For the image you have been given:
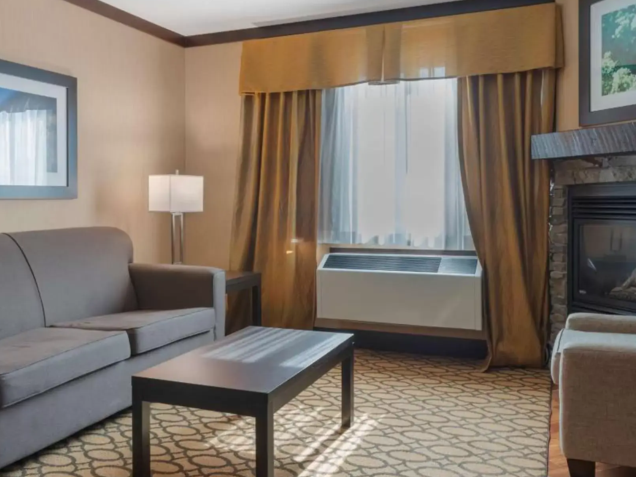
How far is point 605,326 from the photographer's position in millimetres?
2995

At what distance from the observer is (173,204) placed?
4.38 meters

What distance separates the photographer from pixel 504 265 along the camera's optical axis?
419 centimetres

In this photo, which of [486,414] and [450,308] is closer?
[486,414]

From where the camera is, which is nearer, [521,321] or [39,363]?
[39,363]

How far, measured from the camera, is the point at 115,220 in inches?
176

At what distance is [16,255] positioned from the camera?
133 inches

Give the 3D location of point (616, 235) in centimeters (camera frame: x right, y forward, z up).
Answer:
(177, 382, 2)

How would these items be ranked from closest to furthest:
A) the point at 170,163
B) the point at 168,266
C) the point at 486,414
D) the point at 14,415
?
the point at 14,415, the point at 486,414, the point at 168,266, the point at 170,163

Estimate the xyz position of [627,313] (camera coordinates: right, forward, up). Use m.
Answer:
(1.74, 3.67, -0.42)

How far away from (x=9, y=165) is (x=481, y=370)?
3116 mm

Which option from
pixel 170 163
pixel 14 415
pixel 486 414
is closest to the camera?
pixel 14 415

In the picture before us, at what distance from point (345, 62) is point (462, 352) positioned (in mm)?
2185

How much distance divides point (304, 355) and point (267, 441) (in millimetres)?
609

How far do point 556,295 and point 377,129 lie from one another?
64.8 inches

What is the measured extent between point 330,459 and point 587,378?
108 cm

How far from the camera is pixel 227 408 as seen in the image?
7.39 ft

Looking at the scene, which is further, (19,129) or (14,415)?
(19,129)

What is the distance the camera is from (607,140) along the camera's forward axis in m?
3.44

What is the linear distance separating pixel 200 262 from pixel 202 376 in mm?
2857

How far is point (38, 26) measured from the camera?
12.4 ft

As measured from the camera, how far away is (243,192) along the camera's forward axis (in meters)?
4.91

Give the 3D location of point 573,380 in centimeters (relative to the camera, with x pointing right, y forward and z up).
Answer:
(92, 235, -51)
